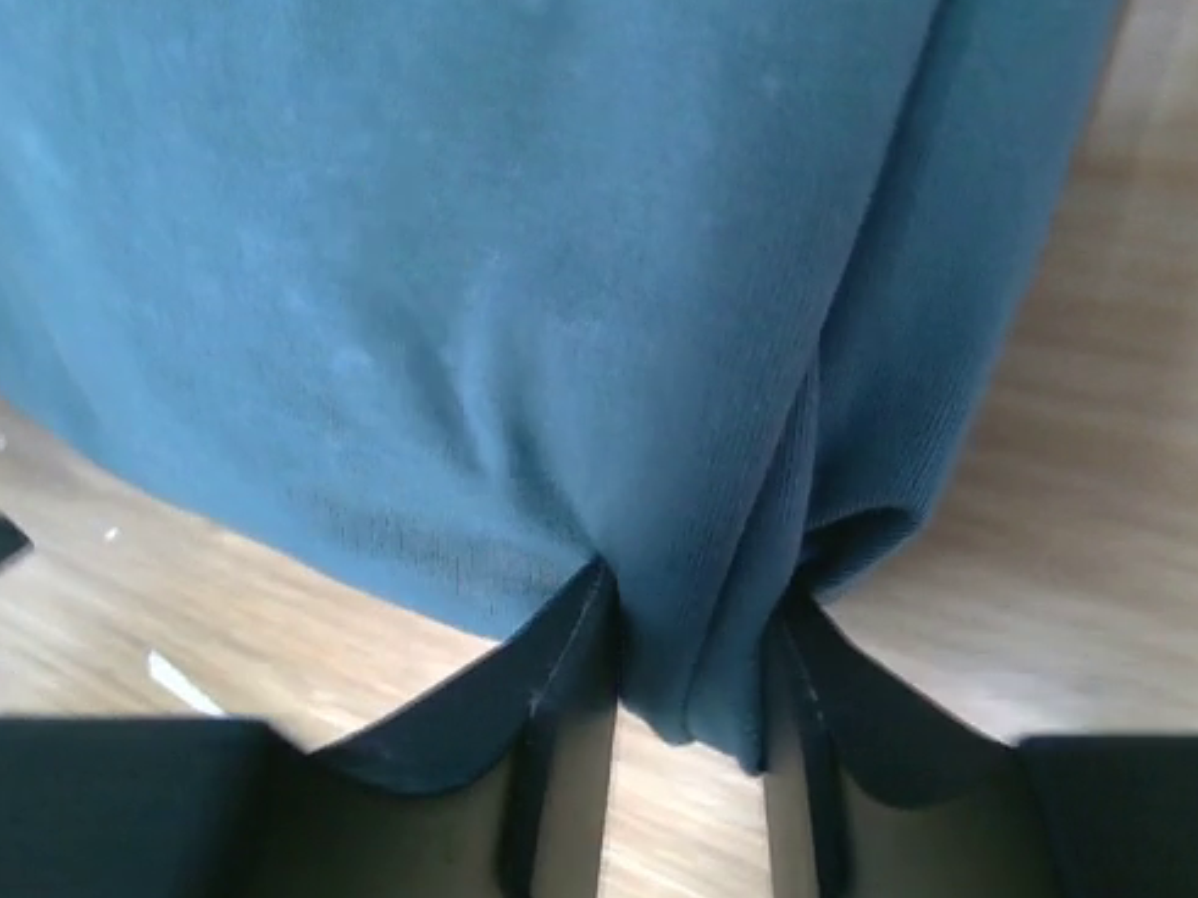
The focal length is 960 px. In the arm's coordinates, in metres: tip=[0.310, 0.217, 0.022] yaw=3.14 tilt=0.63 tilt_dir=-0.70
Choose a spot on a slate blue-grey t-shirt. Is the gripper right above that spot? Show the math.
Slate blue-grey t-shirt: pixel (472, 245)
Going straight down, the gripper lands at: (683, 592)
Error right in the picture ≈ -0.037 m
Error up in the picture ≈ 0.050 m
Picture right, in the arm's axes = (cos(yaw), sin(yaw)) = (cos(3.14), sin(3.14)) = (-1.000, 0.002)
Picture up, in the arm's axes = (-sin(yaw), cos(yaw)) = (-0.002, -1.000)
Move = error right × picture right + error up × picture up = -0.037 × (-1.000, 0.002) + 0.050 × (-0.002, -1.000) = (0.037, -0.050) m
New position = tip + move = (0.310, 0.217) + (0.037, -0.050) = (0.347, 0.167) m
Distance to move = √(0.037² + (-0.050)²) = 0.062 m
Lined up (within 0.02 m)? 0.062 ≥ 0.02, so no
